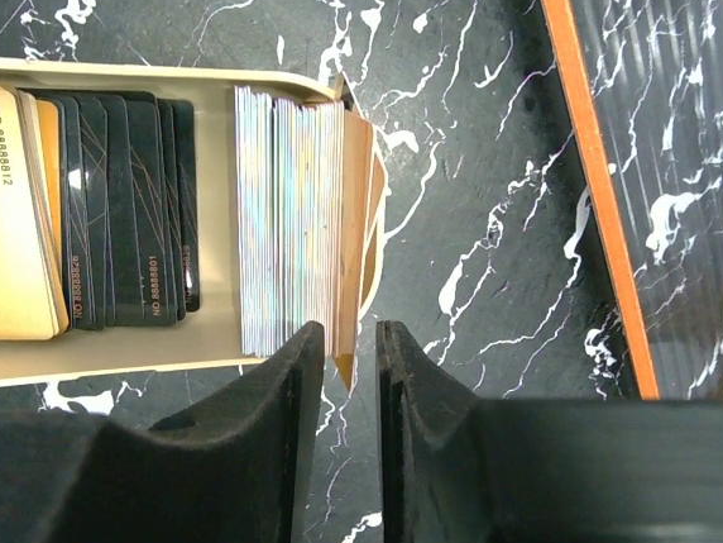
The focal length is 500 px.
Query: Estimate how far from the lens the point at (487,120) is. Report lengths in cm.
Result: The depth is 22.6 centimetres.
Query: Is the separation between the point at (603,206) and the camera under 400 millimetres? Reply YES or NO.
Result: YES.
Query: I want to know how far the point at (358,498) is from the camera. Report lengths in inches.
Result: Looks like 10.8 inches.
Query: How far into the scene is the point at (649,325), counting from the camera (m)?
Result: 0.288 metres or so.
